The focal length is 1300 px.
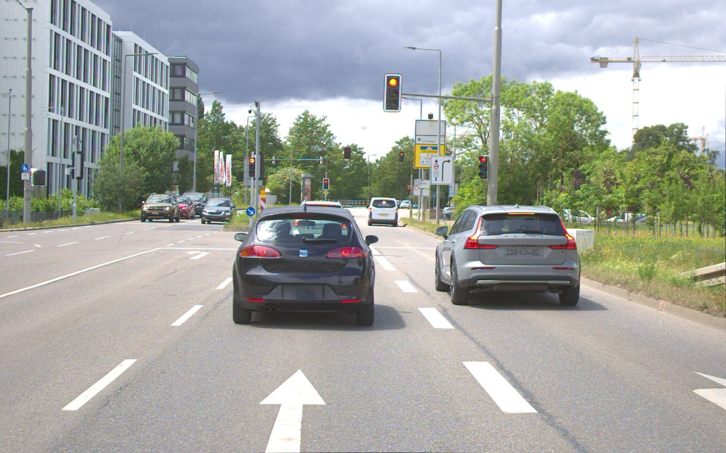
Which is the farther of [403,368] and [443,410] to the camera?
[403,368]

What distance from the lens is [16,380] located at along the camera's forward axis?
1081 centimetres

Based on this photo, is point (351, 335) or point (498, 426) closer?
point (498, 426)

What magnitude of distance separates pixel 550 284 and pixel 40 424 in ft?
34.0

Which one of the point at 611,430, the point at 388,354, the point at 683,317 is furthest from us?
the point at 683,317

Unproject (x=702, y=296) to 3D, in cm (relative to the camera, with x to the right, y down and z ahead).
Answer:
(485, 105, 1838)

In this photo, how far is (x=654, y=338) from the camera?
1479 centimetres

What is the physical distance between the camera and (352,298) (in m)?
14.8

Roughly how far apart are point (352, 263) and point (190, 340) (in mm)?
2095

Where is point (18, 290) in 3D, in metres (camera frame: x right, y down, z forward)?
(-5.49, 1.09, 20.81)

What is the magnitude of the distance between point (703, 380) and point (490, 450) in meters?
3.94

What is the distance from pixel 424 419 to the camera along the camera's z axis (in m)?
9.22

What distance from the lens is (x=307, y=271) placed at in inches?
586

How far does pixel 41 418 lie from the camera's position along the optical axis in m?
8.90

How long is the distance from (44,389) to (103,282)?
12.7m

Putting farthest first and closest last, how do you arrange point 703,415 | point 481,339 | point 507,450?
point 481,339, point 703,415, point 507,450

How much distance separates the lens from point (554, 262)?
59.2 ft

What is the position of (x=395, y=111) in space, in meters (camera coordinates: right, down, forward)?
(1.27, -4.02, 47.28)

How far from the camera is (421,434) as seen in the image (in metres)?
8.54

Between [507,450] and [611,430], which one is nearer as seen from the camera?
[507,450]

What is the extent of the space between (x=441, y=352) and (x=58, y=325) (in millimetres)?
4869

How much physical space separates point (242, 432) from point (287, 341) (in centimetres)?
567

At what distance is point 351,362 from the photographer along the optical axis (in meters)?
12.3
